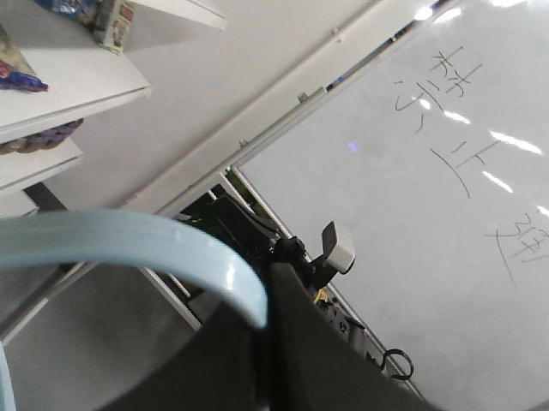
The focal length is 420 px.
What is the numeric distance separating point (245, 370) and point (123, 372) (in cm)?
159.7

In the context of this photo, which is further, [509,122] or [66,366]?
[66,366]

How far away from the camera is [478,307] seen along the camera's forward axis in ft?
3.73

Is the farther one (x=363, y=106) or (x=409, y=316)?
(x=409, y=316)

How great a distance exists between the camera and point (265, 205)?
3.829ft

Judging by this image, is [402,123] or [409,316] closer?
[402,123]

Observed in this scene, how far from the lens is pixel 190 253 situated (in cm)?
8.2

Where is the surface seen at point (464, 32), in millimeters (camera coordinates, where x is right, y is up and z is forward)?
(458, 350, 971)

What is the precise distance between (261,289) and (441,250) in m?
1.13

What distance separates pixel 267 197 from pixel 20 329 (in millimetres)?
767

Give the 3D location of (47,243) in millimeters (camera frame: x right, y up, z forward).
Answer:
(-36, -10, 71)

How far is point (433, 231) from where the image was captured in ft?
3.60

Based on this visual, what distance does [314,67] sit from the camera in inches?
50.72

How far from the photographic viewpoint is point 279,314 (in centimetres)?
8.8

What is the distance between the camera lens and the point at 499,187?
3.414ft

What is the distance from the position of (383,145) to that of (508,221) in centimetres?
36.4

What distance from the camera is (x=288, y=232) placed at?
1166mm

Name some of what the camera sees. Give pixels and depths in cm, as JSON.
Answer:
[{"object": "pale handle bar", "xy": [129, 244], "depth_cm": 7.5}]
